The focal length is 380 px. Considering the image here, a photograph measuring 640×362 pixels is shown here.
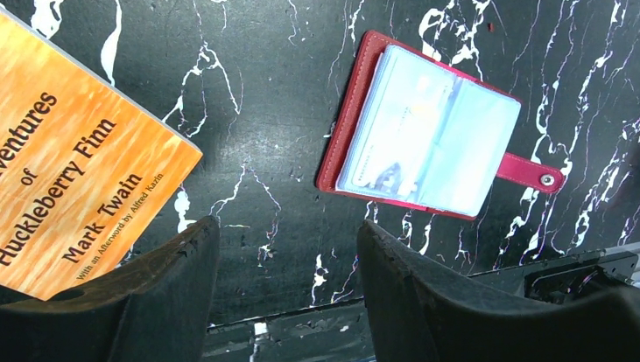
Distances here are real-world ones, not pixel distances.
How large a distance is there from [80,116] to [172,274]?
0.110 metres

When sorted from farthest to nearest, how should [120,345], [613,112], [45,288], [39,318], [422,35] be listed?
[613,112], [422,35], [45,288], [120,345], [39,318]

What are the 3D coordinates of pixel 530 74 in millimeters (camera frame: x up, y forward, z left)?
(85, 311, -167)

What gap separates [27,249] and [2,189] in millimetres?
31

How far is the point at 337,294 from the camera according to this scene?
29.1cm

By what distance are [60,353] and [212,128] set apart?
0.169 m

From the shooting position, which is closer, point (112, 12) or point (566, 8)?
point (112, 12)

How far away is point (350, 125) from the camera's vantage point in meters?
0.243

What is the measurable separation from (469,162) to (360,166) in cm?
9.9

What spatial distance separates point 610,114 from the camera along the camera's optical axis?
0.381 m

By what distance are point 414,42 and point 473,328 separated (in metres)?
0.229

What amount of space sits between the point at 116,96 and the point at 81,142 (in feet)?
0.086

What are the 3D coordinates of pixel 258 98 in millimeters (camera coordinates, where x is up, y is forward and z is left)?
(47, 215, 35)

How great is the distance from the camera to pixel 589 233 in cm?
43.7

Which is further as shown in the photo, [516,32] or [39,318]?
[516,32]

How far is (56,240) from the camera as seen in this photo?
0.169m

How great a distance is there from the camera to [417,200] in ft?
0.931

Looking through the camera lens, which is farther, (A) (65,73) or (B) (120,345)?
(A) (65,73)

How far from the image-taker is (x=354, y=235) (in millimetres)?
280

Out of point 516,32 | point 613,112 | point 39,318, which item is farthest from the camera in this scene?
point 613,112

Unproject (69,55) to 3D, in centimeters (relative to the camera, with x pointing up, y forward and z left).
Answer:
(5.3, 15.0, 10.5)

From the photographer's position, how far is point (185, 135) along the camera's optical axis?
0.662 ft

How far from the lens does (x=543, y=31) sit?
302 millimetres
